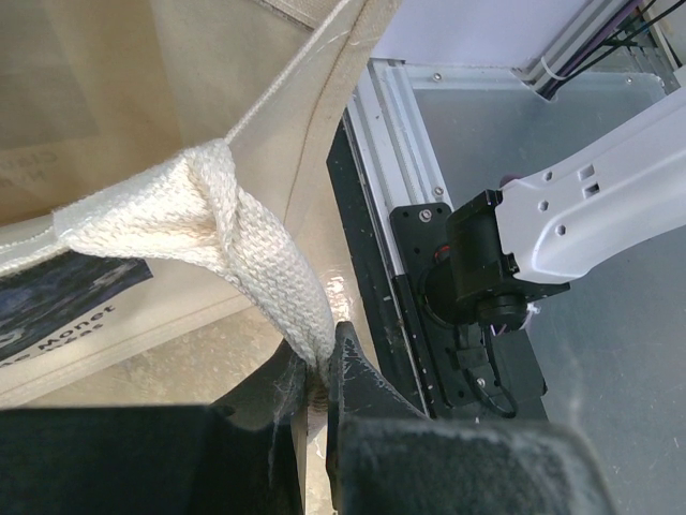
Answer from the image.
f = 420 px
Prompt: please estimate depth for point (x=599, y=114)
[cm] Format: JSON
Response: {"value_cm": 59.7}

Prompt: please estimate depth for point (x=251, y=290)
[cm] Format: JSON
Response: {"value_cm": 9.3}

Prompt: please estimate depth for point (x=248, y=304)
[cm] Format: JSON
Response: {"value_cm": 36.0}

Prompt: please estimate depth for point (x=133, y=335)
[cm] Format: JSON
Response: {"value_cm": 32.1}

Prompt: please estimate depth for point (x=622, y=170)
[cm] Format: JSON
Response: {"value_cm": 20.0}

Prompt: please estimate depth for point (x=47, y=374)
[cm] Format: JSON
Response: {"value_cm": 29.7}

